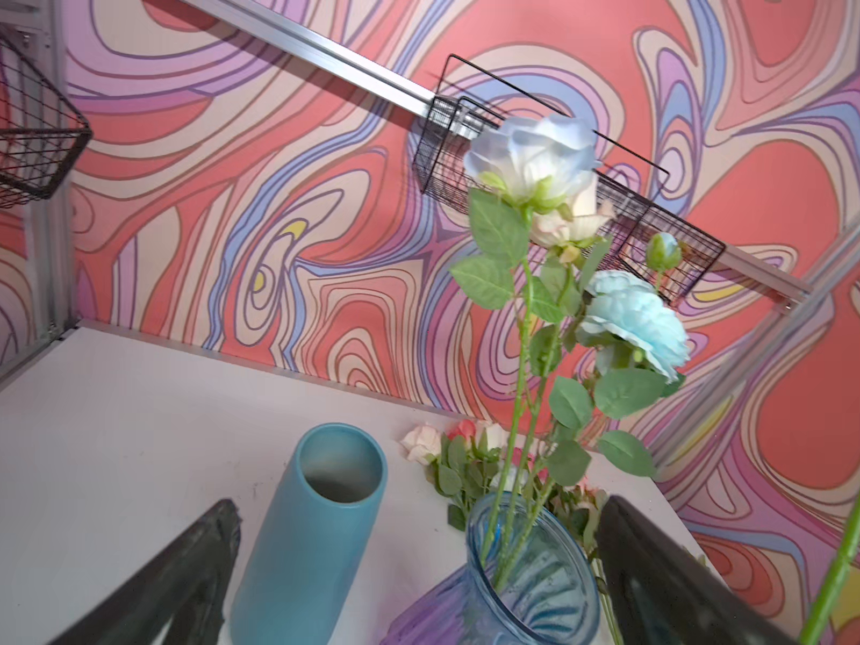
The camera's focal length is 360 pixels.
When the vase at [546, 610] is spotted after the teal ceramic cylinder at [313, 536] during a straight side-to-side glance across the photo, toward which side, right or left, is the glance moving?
Right
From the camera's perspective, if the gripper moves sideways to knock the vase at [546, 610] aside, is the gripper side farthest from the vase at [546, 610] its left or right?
Left
